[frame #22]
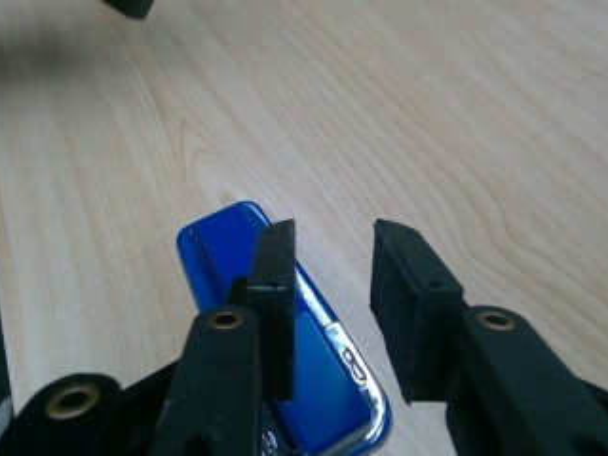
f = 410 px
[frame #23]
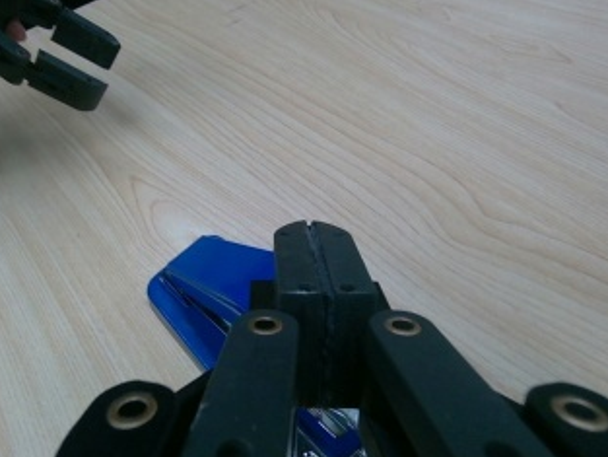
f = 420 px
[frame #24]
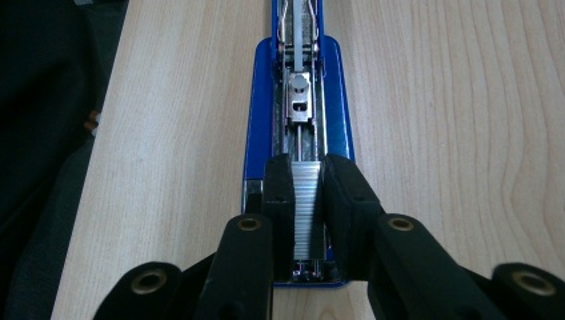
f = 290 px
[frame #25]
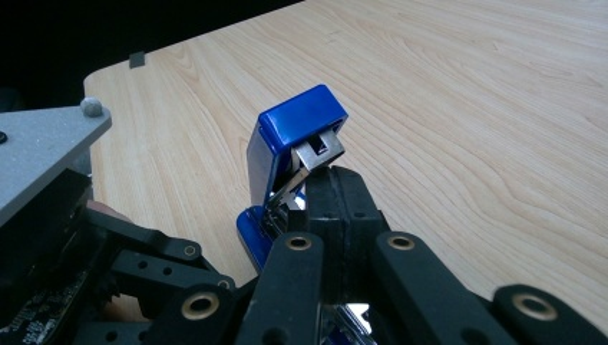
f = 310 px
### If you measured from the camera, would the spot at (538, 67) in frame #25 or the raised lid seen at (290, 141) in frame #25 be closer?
the raised lid seen at (290, 141) in frame #25

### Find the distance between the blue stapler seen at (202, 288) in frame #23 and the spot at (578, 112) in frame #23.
254 millimetres

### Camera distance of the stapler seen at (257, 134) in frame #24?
150 millimetres

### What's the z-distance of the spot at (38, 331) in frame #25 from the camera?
97 millimetres

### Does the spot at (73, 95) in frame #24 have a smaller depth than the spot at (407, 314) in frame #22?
no

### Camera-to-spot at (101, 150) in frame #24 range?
163 millimetres

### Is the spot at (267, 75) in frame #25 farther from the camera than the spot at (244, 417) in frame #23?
yes

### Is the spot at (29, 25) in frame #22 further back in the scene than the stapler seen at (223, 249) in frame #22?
yes

